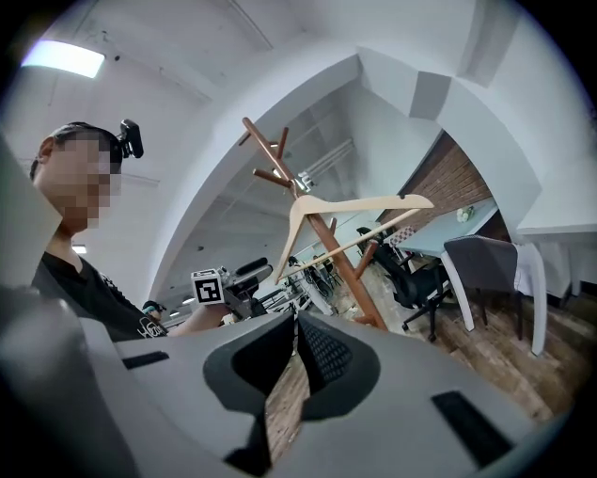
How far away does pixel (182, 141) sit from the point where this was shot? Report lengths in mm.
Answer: 1248 mm from the camera.
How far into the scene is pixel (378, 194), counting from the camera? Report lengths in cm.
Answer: 303 cm, roughly.
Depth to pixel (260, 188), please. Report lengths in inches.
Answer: About 116 in.
